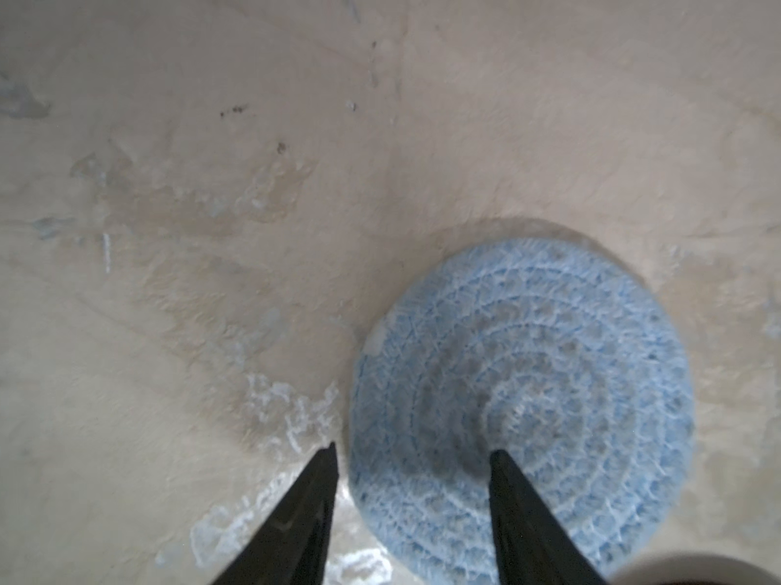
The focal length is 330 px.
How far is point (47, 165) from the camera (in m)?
0.103
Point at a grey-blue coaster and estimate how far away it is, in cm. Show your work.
Pixel: (526, 354)
Edge pixels: (351, 411), (692, 411)
Span in the image = 692 - 351 = 341 px
Real span: about 10.3 cm
Depth = focal length * real span / span in the image = 330 * 10.3 / 341 = 10.0 cm
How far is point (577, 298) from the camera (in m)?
0.096
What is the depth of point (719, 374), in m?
0.104
